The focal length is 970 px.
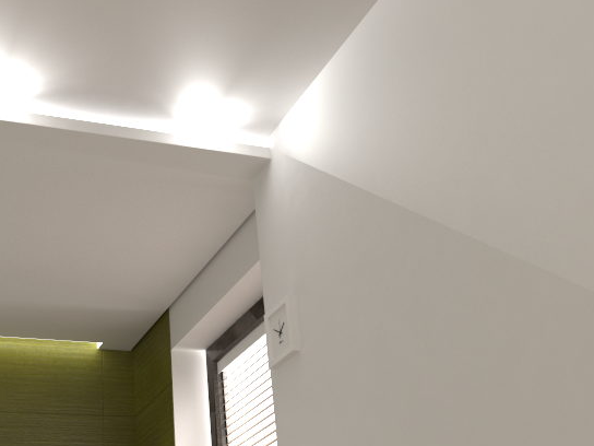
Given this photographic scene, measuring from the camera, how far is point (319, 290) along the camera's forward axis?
286cm

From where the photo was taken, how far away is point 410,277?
2.42m

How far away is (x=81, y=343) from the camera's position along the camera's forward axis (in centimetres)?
478

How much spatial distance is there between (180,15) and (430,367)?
1178 mm

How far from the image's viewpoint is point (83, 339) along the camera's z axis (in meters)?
4.67

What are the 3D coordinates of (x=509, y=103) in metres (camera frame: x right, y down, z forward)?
(0.46, -0.26, 2.14)

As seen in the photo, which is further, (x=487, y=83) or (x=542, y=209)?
(x=487, y=83)

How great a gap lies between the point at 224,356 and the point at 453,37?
225cm

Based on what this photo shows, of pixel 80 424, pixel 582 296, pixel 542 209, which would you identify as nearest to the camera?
pixel 582 296

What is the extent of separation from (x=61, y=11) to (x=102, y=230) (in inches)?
47.0

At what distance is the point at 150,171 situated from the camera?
3.27 metres

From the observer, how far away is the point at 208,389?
4.36 metres

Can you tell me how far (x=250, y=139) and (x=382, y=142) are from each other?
81cm

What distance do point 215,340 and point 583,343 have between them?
2624 millimetres

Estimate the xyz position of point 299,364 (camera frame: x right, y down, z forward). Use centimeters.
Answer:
(1, 42, 292)

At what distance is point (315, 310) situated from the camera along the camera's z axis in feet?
9.41

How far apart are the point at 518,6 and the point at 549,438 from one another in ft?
3.01

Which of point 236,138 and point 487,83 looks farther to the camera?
point 236,138

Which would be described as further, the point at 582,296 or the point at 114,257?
the point at 114,257

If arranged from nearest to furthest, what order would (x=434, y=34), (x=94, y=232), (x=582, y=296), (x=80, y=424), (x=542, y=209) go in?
(x=582, y=296)
(x=542, y=209)
(x=434, y=34)
(x=94, y=232)
(x=80, y=424)

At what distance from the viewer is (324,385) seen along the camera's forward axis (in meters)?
2.77

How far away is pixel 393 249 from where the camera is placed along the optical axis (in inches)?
98.7

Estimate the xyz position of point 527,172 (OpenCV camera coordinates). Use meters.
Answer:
(0.48, -0.11, 2.06)
